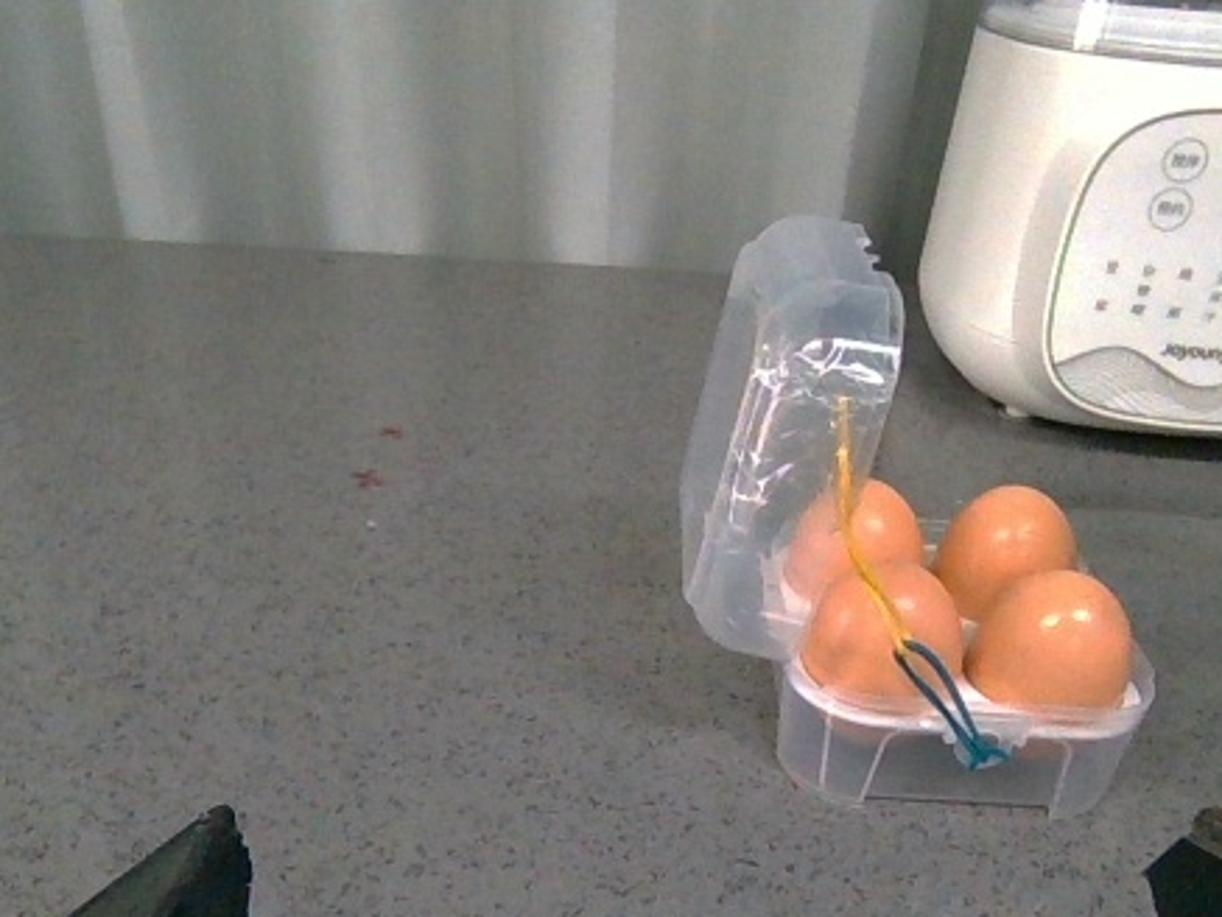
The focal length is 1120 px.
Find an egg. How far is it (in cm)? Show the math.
Position in the image: (1055, 641)
Opposite edges: (974, 638), (1131, 638)
Size in pixels = 1131 − 974 = 157 px
Real size ≈ 4.0 cm
Depth = focal length × real size / size in pixels = 1120 × 4.0 / 157 = 28.5 cm
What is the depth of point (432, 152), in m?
0.725
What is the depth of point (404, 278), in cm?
73.3
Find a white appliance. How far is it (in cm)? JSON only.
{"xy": [1209, 116], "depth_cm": 43.9}
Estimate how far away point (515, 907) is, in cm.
27.2
